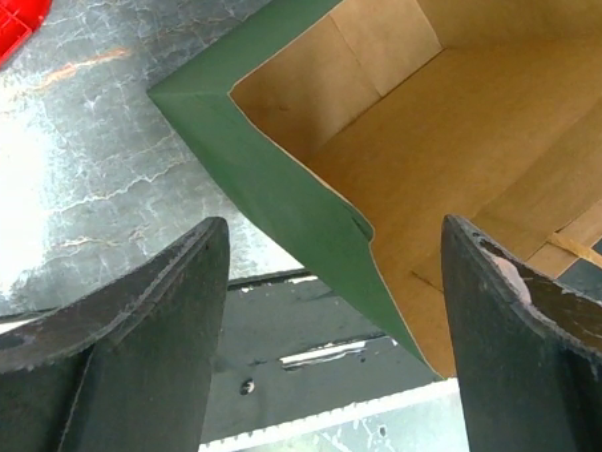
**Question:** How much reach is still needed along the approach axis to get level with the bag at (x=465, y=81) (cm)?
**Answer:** 19.1 cm or so.

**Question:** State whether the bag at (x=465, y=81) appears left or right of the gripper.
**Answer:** That's right.

